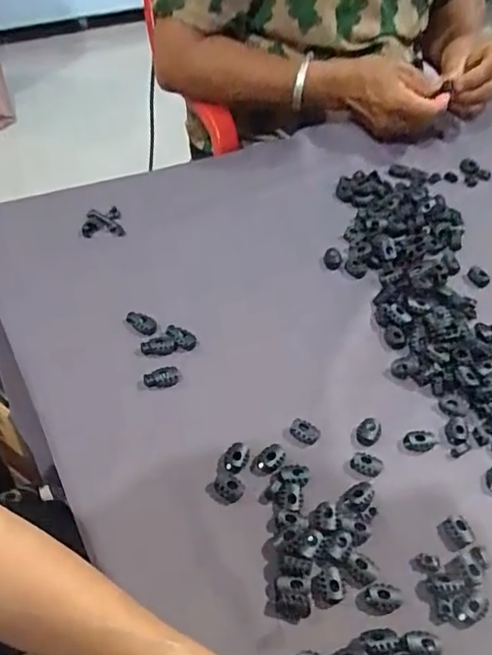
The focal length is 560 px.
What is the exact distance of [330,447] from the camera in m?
0.434

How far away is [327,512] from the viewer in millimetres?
383

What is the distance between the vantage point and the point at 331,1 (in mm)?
819

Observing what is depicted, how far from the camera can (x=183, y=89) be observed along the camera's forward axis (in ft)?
2.895

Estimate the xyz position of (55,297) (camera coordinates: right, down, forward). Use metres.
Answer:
(-0.219, -0.032, 0.630)

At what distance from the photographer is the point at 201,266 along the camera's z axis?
2.025ft

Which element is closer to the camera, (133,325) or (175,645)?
(175,645)

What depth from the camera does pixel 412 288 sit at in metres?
0.554

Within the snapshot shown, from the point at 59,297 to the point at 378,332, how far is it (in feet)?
1.135

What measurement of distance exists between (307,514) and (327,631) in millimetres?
77

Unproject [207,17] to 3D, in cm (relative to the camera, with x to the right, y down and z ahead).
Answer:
(-5.7, -38.0, 79.1)

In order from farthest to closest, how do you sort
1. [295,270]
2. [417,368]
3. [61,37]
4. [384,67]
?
1. [61,37]
2. [384,67]
3. [295,270]
4. [417,368]

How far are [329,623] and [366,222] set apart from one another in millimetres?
422

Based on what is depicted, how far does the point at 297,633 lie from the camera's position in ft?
1.073

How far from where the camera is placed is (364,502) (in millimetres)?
394

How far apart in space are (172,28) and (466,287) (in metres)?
0.492

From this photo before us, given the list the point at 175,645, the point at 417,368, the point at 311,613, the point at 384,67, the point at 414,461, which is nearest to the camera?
the point at 175,645

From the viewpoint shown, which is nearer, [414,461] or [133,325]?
[414,461]

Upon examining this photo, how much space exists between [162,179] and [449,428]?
0.406 metres

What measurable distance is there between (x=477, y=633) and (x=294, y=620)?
115mm

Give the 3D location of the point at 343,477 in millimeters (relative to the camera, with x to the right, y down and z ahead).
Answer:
(71, 113, 411)

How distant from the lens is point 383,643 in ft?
1.055

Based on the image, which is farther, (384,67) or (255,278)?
(384,67)
